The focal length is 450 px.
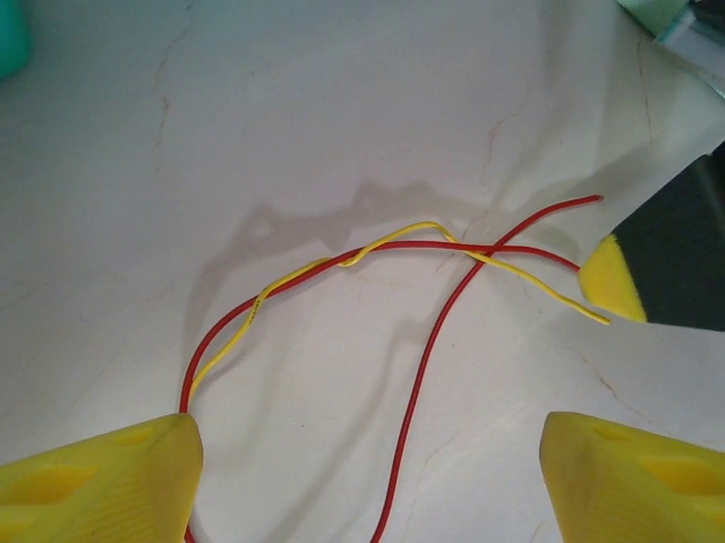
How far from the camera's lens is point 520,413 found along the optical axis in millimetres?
218

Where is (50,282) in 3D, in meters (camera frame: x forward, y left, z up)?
(0.184, 0.130, -0.005)

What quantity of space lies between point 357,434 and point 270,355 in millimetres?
53

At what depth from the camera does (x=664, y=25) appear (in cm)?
25.8

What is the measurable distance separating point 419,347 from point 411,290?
0.091 feet

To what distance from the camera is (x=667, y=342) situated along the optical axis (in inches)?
9.49

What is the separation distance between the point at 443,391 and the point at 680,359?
13.9cm

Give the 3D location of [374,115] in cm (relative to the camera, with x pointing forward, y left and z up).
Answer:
(22.4, -0.6, 7.8)

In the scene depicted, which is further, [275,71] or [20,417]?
[275,71]

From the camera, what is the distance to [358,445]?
200 millimetres

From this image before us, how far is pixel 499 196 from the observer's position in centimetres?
23.3

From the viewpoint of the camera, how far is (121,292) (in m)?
0.19

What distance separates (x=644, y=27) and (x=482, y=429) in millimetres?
258

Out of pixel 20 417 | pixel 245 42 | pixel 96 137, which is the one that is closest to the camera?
pixel 20 417

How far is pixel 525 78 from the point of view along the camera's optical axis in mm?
246

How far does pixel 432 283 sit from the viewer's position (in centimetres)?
21.8

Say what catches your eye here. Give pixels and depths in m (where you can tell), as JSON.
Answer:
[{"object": "thin red wire", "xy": [419, 375]}, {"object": "thin yellow wire", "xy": [545, 287]}, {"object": "white counter", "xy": [284, 102], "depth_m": 0.216}]

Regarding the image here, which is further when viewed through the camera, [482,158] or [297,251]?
[482,158]
